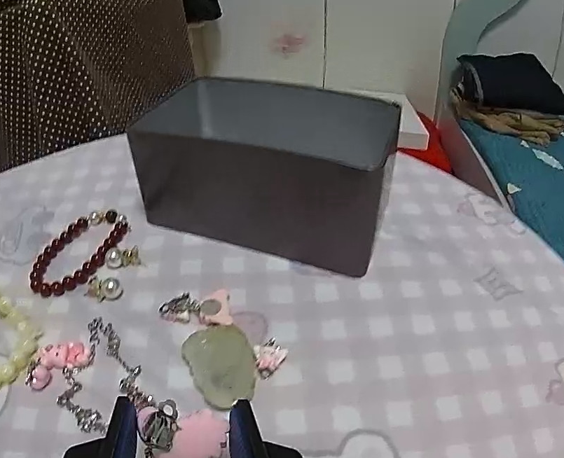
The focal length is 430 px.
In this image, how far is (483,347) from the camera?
0.654 feet

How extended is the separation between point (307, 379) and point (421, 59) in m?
1.312

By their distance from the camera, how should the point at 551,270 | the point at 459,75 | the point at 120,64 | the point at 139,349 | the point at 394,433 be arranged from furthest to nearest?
1. the point at 459,75
2. the point at 120,64
3. the point at 551,270
4. the point at 139,349
5. the point at 394,433

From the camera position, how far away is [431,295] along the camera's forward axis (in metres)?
0.226

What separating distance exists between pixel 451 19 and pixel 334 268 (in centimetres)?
125.5

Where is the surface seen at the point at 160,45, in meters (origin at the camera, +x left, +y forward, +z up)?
(0.229, 0.823, 0.392)

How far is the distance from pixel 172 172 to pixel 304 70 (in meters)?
1.192

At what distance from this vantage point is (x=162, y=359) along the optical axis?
188mm

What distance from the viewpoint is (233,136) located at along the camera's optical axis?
12.39 inches

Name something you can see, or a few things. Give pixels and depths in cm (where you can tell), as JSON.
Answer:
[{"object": "checked pink cloth", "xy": [427, 374], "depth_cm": 18.7}, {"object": "silver chain", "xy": [105, 381]}, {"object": "silver clip", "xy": [193, 444], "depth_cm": 15.5}, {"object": "grey open box", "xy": [266, 199], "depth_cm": 22.4}, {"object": "dark red bead bracelet", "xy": [77, 258]}]

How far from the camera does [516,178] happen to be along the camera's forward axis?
896 mm

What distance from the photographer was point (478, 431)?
6.42 inches

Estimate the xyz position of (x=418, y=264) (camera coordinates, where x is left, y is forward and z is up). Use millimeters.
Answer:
(-81, 245, -18)

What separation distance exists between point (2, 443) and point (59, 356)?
51 mm

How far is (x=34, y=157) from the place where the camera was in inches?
26.30

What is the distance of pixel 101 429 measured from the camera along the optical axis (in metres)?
0.156

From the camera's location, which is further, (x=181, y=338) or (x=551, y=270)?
(x=551, y=270)

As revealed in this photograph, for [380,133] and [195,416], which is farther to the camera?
[380,133]
